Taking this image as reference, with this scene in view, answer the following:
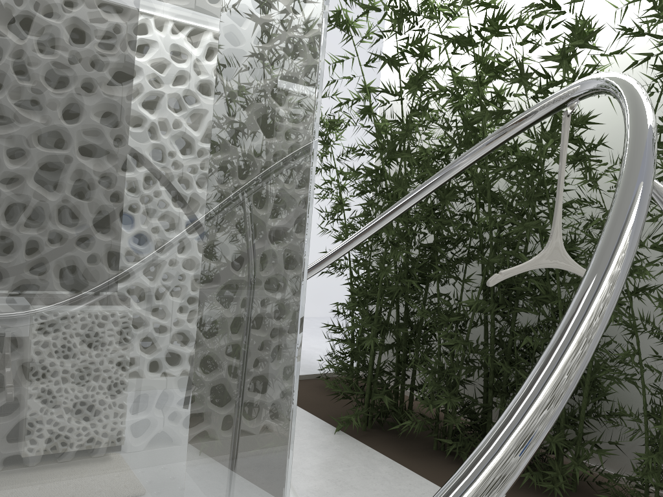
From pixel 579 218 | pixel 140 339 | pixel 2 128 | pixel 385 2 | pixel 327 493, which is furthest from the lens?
pixel 385 2

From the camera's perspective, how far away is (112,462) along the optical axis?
139 cm

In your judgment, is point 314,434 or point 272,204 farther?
point 314,434

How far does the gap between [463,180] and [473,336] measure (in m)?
1.44

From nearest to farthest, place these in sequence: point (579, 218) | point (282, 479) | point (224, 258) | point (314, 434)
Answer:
point (224, 258), point (282, 479), point (579, 218), point (314, 434)

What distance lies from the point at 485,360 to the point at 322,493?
1.41 meters

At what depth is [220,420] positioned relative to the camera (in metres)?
1.55

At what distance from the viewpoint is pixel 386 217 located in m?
2.64

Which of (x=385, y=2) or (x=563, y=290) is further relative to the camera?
(x=385, y=2)

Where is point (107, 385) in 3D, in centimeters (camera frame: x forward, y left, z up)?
(138, 54, -33)

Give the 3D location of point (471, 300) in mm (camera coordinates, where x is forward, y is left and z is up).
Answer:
(3790, -925, -344)

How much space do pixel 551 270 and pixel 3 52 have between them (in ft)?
11.3

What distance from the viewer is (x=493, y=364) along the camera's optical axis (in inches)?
154

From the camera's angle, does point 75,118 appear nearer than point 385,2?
Yes

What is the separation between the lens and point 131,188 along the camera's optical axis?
4.52ft

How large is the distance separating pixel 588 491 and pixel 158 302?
10.9 feet

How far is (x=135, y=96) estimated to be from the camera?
4.49 feet

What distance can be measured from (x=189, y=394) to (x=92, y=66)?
0.84m

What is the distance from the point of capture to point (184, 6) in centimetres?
142

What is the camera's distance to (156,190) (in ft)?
4.63

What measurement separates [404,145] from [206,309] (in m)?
2.81

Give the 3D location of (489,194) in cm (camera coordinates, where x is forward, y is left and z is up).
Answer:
(388, -107, 37)

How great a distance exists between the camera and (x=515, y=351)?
3913mm
